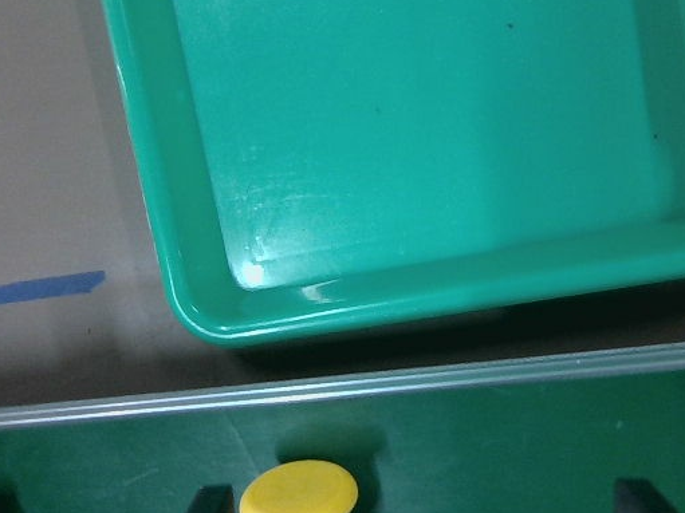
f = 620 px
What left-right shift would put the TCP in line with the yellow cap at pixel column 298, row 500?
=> 1.5 inches to the left or so.
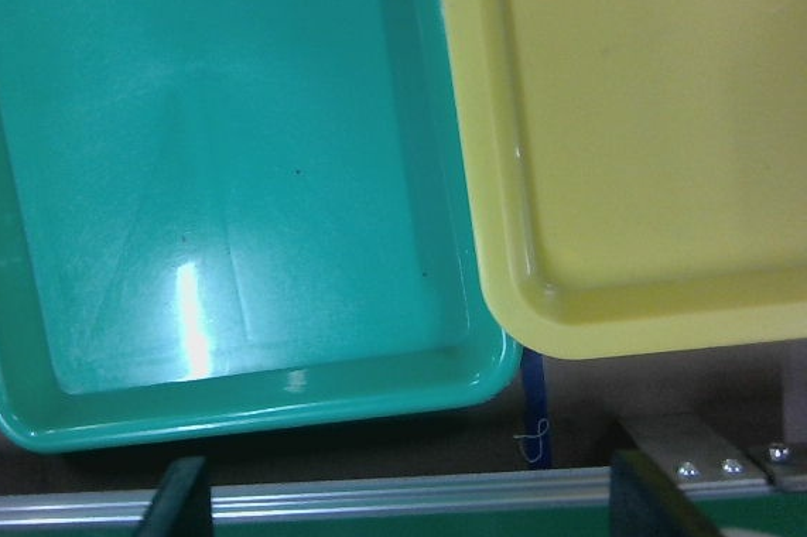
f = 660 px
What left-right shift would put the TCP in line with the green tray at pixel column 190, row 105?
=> 3.6 inches to the left or so.
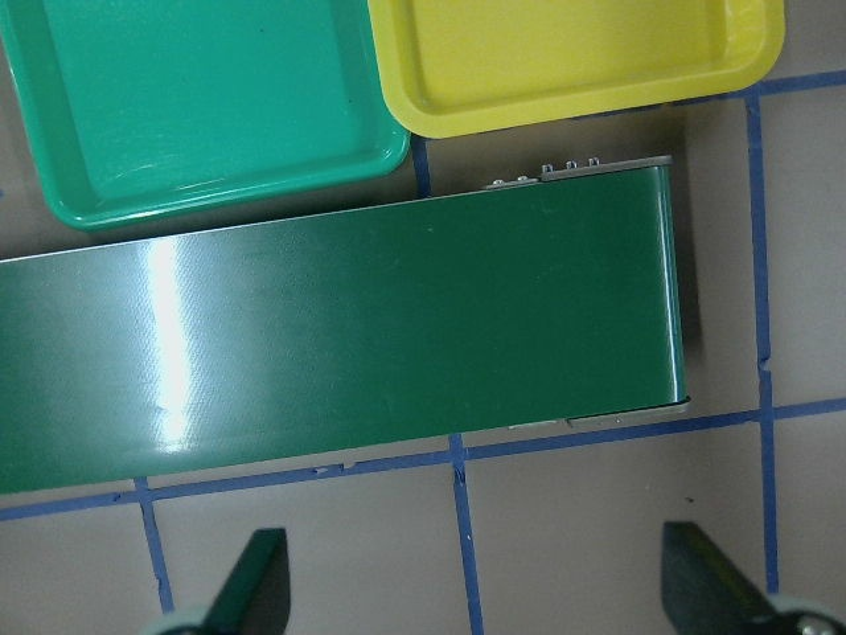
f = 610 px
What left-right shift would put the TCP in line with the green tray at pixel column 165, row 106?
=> 7.6 inches to the left or so.
